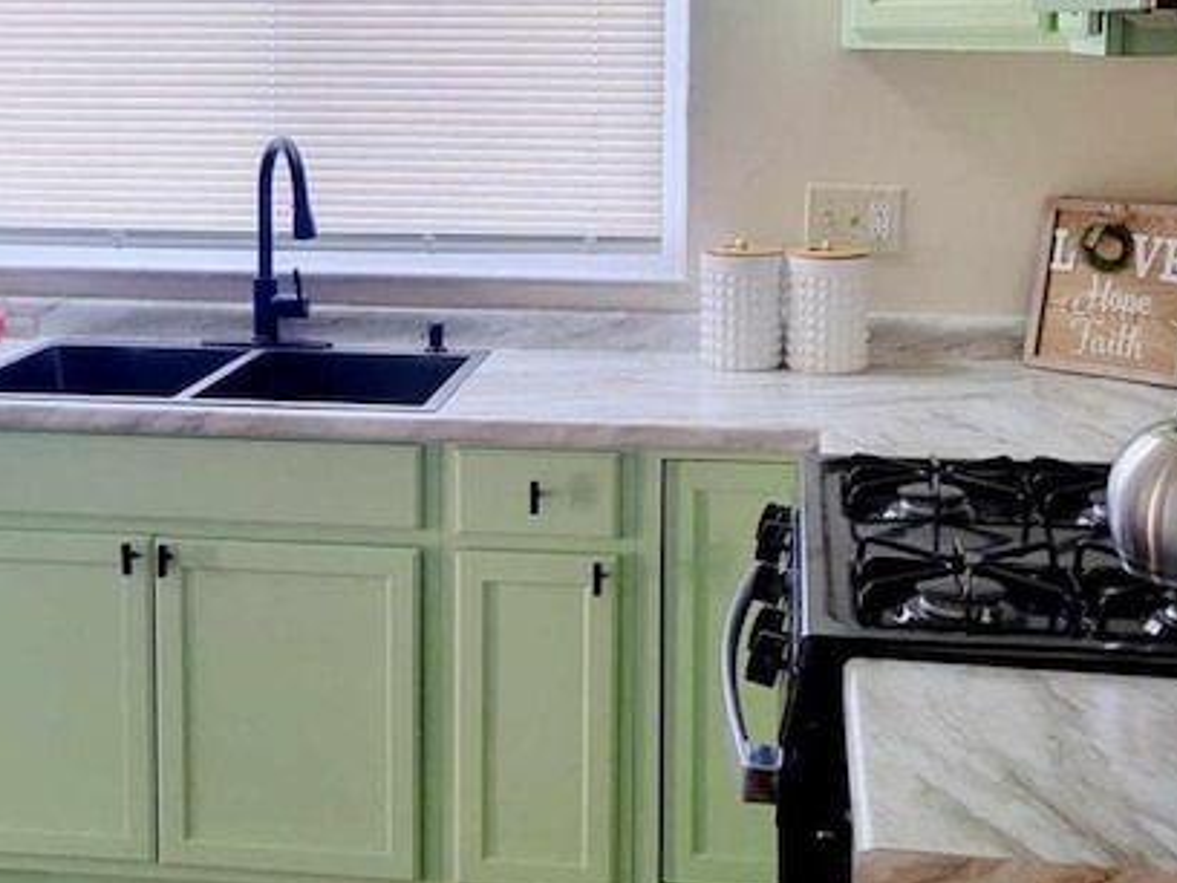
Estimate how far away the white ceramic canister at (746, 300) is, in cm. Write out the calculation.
Opposite edges: (741, 242), (741, 374)
True size ≈ 21.9 cm
Size in pixels = 374 - 242 = 132 px
Focal length ≈ 1710 px
Distance = focal length × true size / size in pixels = 1710 × 21.9 / 132 = 283.7 cm
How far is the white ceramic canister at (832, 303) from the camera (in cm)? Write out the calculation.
Opposite edges: (827, 246), (826, 376)
True size ≈ 21.5 cm
Size in pixels = √((827 - 826)² + (376 - 246)²) = 130 px
Distance = focal length × true size / size in pixels = 1710 × 21.5 / 130 = 282.8 cm
